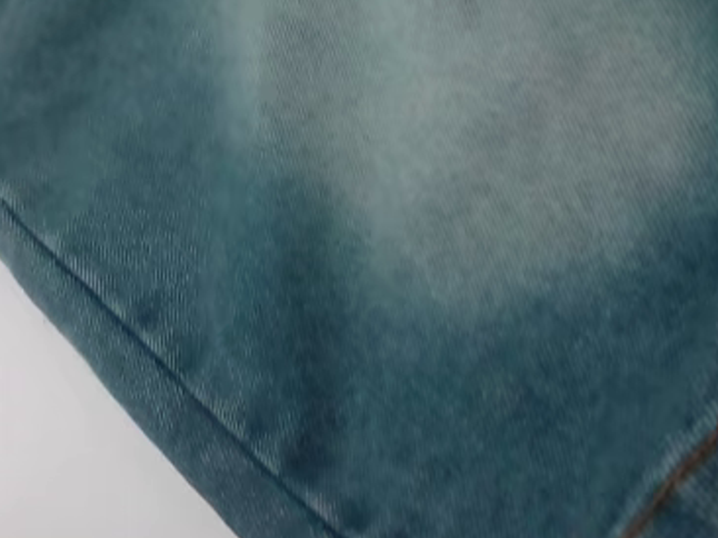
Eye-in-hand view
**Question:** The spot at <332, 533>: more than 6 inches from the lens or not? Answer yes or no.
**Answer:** Yes

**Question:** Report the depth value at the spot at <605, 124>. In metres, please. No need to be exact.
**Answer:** Approximately 0.25 metres

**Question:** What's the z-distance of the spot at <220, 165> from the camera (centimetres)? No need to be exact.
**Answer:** Approximately 31 centimetres

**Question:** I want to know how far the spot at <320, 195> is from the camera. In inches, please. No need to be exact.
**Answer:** Approximately 11 inches

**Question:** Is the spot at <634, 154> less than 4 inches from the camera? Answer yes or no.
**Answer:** No

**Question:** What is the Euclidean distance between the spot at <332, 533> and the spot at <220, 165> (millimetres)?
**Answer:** Approximately 105 millimetres

